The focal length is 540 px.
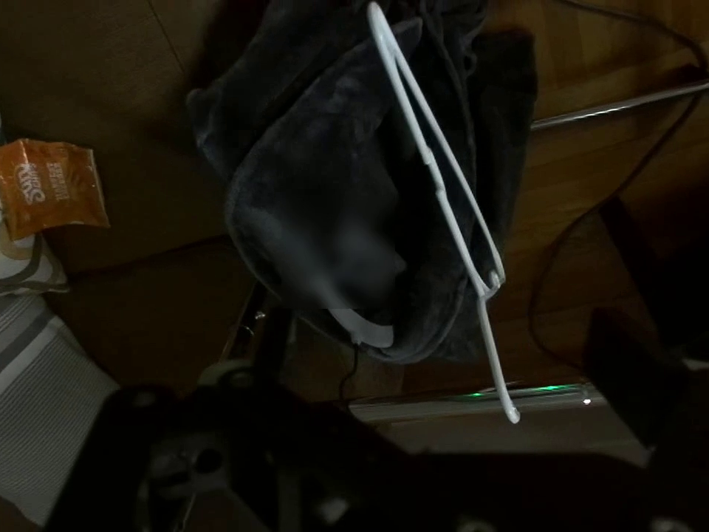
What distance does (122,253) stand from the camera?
0.90 m

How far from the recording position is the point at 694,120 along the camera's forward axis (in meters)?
1.11

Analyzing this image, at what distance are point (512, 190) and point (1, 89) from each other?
2.416 ft

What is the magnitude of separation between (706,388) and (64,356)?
110.6cm

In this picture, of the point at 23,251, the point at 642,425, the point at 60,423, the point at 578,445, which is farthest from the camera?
the point at 578,445

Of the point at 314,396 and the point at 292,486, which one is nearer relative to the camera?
the point at 292,486

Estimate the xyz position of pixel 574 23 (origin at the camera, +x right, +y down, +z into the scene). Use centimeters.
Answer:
(41.2, -45.7, 103.6)

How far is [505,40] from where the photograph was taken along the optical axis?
1043 millimetres

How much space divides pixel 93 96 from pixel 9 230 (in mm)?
236

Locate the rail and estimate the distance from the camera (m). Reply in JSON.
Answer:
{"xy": [436, 407], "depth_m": 0.421}

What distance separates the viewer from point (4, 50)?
0.68 metres

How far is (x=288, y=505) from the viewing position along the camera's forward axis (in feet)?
0.32

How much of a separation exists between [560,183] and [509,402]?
0.95 meters

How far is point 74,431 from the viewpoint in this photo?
102.5 centimetres

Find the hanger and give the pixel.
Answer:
[451,221]

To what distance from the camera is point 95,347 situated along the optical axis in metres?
1.05

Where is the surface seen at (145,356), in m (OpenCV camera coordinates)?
(-0.414, 0.179, 1.056)

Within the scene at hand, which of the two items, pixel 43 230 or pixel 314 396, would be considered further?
pixel 314 396

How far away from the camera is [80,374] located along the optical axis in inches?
40.91
